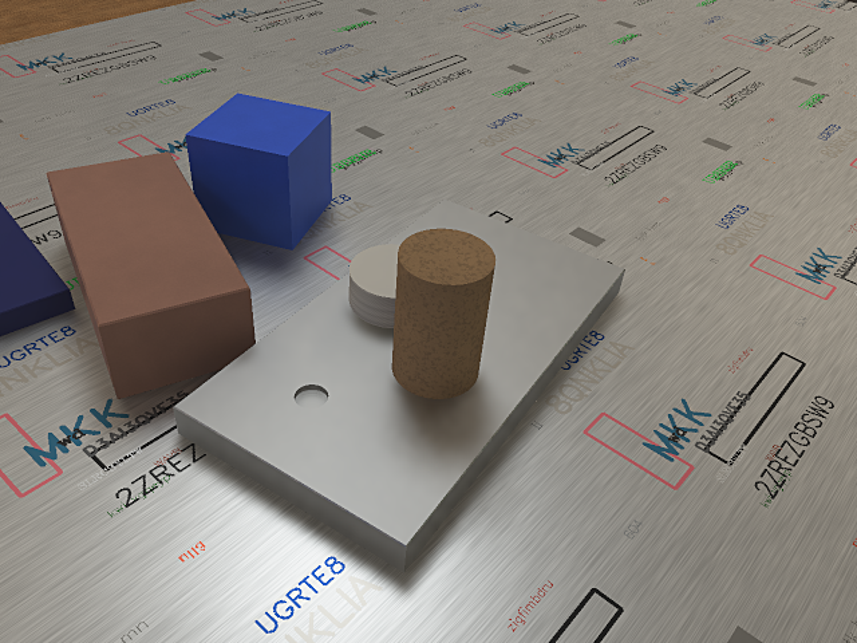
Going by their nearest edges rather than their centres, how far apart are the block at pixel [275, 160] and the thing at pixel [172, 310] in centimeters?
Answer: 0.7
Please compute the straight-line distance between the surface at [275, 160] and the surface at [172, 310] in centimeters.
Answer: 11.5
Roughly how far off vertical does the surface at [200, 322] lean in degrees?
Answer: 0
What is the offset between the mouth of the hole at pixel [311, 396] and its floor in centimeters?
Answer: 0.3
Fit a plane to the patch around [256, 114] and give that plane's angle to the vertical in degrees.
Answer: 90
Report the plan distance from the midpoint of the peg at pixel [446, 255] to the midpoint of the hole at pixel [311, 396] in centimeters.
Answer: 5.7
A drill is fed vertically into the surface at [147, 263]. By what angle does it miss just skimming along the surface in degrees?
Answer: 90
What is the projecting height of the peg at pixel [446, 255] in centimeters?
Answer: 6.2
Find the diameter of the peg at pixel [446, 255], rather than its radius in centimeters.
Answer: 3.9
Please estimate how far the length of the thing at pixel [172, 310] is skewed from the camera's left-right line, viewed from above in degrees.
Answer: 61
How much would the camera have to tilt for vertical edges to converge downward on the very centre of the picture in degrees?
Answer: 50
